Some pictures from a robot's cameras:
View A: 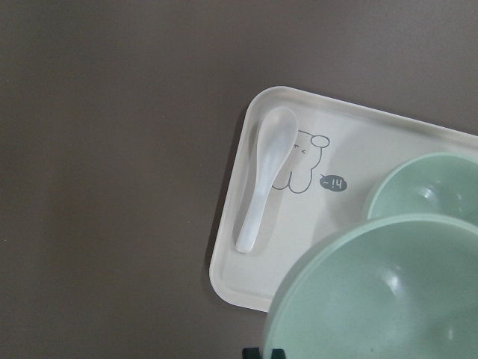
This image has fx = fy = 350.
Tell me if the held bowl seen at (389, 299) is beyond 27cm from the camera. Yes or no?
no
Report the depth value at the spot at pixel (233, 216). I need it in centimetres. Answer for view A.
34.9cm
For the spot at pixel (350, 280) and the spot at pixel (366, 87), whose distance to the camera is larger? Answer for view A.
the spot at pixel (366, 87)
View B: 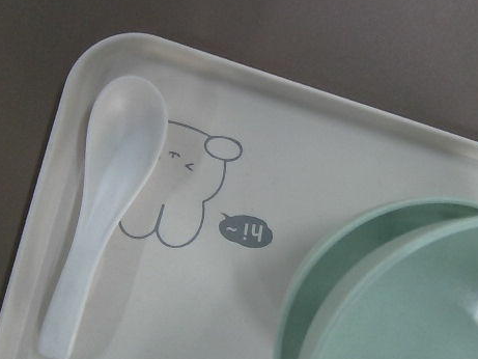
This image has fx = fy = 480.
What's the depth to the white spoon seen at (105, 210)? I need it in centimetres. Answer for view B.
23.3cm
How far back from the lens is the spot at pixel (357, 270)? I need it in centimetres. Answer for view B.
18.6cm
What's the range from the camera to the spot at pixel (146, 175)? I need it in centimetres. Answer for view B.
23.3cm
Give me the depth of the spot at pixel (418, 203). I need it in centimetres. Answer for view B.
24.2cm
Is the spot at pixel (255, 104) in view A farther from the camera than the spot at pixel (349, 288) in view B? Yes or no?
yes
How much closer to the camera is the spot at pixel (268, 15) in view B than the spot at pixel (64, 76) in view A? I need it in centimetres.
9.5cm
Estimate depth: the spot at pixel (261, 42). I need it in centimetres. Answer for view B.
24.4cm
